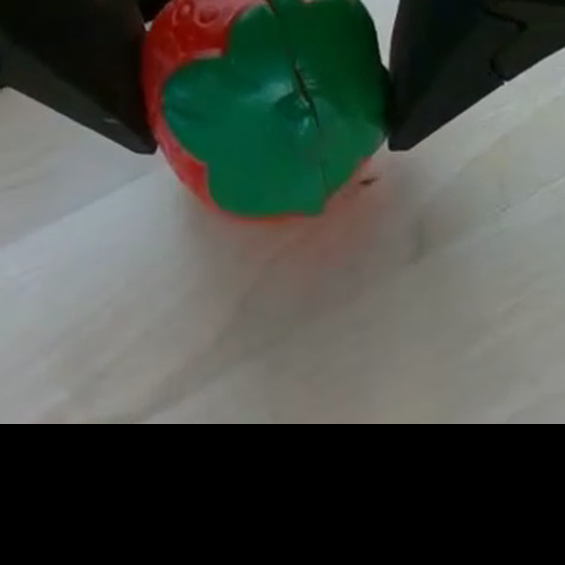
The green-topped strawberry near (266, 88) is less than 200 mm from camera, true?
yes
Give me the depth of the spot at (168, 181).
120 mm
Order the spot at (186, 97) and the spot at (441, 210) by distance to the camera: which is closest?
the spot at (186, 97)
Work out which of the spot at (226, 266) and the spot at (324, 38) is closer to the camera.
the spot at (324, 38)
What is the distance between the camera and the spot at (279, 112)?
83 mm
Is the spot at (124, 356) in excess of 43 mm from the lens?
yes
